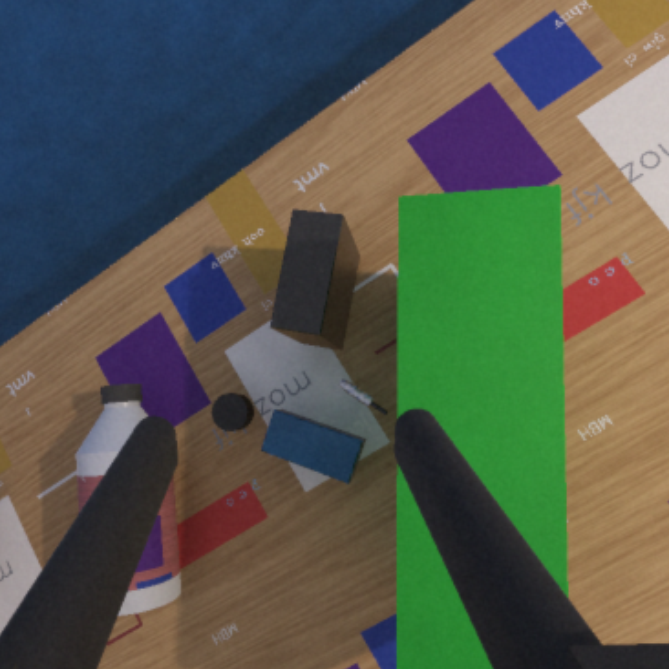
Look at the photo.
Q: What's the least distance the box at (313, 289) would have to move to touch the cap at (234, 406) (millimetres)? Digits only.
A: 60
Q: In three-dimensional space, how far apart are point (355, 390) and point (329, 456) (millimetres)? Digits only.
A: 52
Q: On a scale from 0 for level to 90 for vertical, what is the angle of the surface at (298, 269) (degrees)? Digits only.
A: 0
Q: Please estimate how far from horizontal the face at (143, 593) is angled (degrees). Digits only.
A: 42
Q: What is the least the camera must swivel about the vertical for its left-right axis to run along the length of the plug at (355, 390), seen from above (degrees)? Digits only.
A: 34
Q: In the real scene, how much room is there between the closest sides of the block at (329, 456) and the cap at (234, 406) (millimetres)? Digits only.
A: 20
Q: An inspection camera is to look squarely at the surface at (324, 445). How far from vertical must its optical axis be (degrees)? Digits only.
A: 0
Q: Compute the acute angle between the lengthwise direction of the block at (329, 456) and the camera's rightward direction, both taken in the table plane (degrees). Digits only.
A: 18
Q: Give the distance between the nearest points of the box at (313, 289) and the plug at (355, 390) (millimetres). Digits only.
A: 21
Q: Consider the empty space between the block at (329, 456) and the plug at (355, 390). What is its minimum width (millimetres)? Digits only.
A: 22
